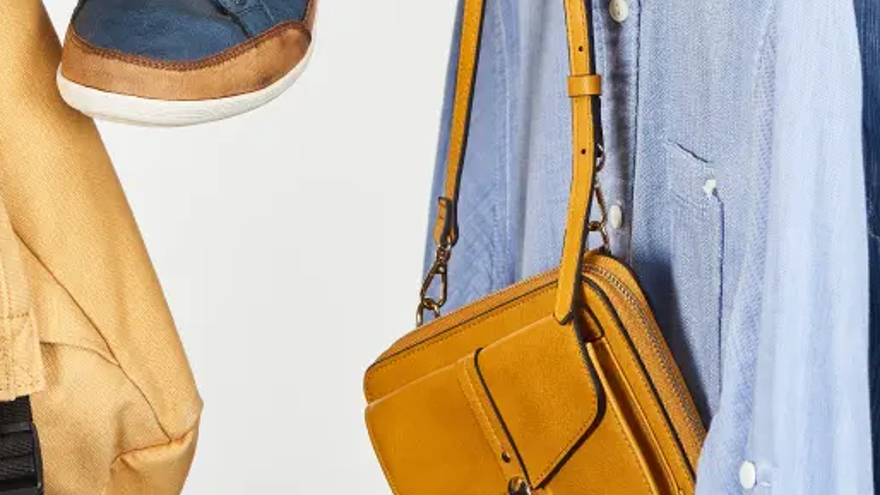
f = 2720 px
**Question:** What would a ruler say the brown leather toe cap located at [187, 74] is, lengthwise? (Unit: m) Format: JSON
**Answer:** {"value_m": 0.12}

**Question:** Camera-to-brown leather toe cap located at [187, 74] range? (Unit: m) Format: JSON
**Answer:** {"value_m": 1.32}

